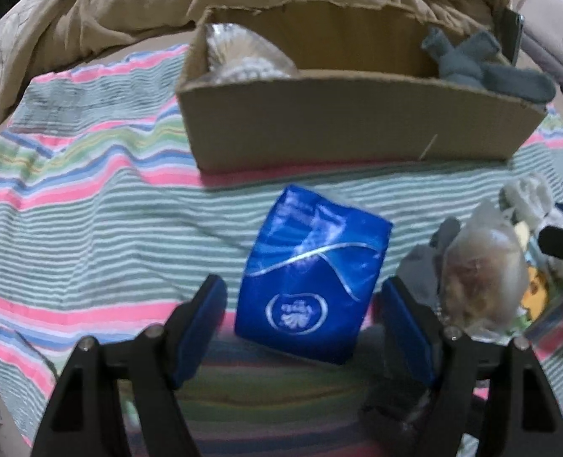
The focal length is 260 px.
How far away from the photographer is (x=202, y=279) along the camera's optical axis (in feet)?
0.387

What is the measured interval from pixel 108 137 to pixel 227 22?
128mm

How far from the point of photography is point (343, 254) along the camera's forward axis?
10.9 cm

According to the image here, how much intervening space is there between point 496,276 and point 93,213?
0.226 m

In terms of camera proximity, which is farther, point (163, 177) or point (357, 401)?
point (163, 177)

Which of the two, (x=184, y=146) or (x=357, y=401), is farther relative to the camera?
(x=184, y=146)

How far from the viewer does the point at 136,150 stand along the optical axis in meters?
0.161

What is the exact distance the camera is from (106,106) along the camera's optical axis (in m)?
0.200

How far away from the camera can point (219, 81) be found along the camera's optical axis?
0.089 m

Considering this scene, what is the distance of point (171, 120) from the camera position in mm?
169

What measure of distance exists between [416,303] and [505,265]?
0.173 feet

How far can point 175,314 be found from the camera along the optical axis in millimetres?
84

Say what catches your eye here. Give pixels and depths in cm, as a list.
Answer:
- cardboard box (345, 128): 12.1 cm
- blue tissue pack (314, 273): 10.7 cm

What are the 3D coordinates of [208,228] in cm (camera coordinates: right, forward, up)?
(-3.7, 12.8, 0.0)

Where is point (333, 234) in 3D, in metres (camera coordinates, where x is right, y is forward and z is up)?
(0.022, 0.110, -0.003)

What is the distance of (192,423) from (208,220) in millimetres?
97

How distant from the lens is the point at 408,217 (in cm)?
13.3

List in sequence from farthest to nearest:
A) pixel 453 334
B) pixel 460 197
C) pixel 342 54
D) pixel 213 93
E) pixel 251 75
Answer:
pixel 342 54 > pixel 460 197 > pixel 251 75 > pixel 213 93 > pixel 453 334
